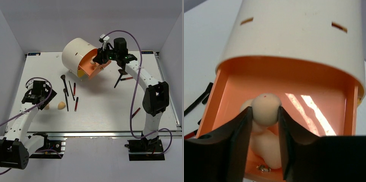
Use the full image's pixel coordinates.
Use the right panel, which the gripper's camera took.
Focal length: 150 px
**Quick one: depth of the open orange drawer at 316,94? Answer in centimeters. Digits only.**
21.1

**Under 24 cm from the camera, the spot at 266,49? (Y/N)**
Y

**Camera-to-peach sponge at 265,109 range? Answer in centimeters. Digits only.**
14.0

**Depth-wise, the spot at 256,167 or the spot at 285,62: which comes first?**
spot at 256,167

